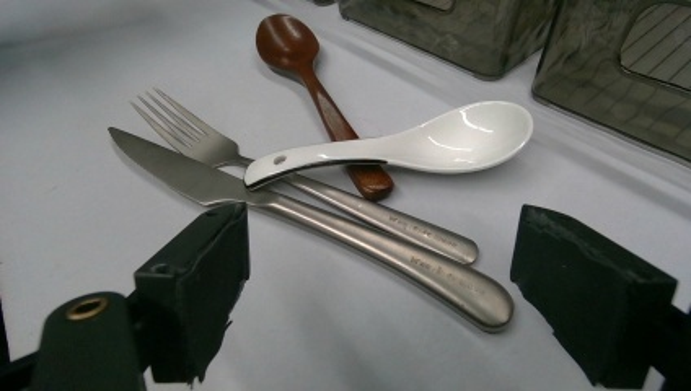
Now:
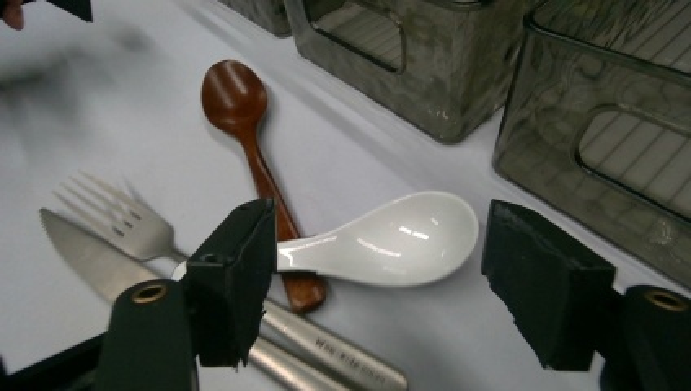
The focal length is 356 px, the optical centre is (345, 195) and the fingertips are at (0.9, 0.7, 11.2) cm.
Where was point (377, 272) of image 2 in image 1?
[442, 162]
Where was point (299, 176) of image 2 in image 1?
[354, 104]
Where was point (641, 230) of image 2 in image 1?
[677, 130]
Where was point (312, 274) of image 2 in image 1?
[379, 166]
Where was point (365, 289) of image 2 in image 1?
[430, 181]
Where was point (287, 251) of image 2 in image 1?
[354, 147]
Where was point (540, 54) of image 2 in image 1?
out of view
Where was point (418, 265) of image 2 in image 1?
[480, 155]
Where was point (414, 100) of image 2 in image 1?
[460, 39]
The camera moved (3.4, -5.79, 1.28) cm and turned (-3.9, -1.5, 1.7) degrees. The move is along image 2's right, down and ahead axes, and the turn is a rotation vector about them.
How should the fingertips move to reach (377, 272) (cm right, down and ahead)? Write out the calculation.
Match in image 1: (442, 162)
Lens distortion: small
Without the rotation = (442, 162) rotated by (3.9, 1.5, -1.7) degrees = (452, 134)
Parallax in y = 134 − 272 = -138 px
Pixels from centre = 134 − 195 = -61 px
Depth = (focal length × move down − pixels from centre × move ahead) / parallax = (356 × (-5.79) − (-61) × 1.28) / (-138) = (-2061.24 − (-78.08)) / (-138) = -1983.16 / (-138) = 14.4 cm
Right of the camera = (x − centre x) × depth / focal length = (377 − 345) × 14.4 / 356 = 1.3 cm
Down from the camera = (y − centre y) × depth / focal length = (272 − 195) × 14.4 / 356 = 3.1 cm
From the fingertips = (right, down, depth) − fingertips = (1.3, 3.1, 14.4) − (0.9, 0.7, 11.2) = (0.4, 2.4, 3.2) cm
Between the fingers? no
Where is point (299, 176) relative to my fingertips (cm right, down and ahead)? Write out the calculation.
Match in image 1: (354, 104)
Lens distortion: small
Without the rotation = (354, 104) rotated by (3.9, 1.5, -1.7) degrees = (360, 77)
Parallax in y = 77 − 176 = -99 px
Pixels from centre = 77 − 195 = -118 px
Depth = (focal length × move down − pixels from centre × move ahead) / parallax = (356 × (-5.79) − (-118) × 1.28) / (-99) = (-2061.24 − (-151.04)) / (-99) = -1910.2 / (-99) = 19.3 cm
Right of the camera = (x − centre x) × depth / focal length = (299 − 345) × 19.3 / 356 = -2.5 cm
Down from the camera = (y − centre y) × depth / focal length = (176 − 195) × 19.3 / 356 = -1.0 cm
From the fingertips = (right, down, depth) − fingertips = (-2.5, -1.0, 19.3) − (0.9, 0.7, 11.2) = (-3.4, -1.7, 8.1) cm
Between the fingers? no
